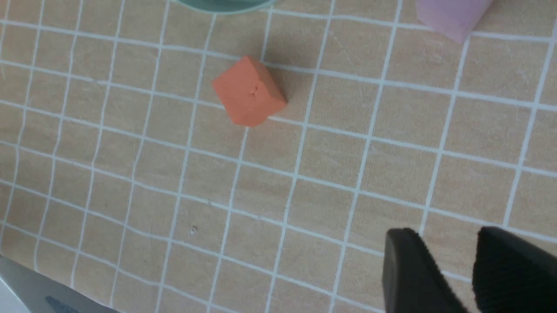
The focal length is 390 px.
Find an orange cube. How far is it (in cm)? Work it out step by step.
Position in the image: (252, 99)
Opposite edges: (232, 66), (264, 120)
Size in the image = √((264 - 232)² + (120 - 66)²) = 63 px
Physical size ≈ 4.7 cm
Depth = focal length · physical size / size in the image = 390 · 4.7 / 63 = 29.1 cm
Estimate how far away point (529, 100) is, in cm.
25.2
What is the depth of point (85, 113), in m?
0.371
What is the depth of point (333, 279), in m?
0.294
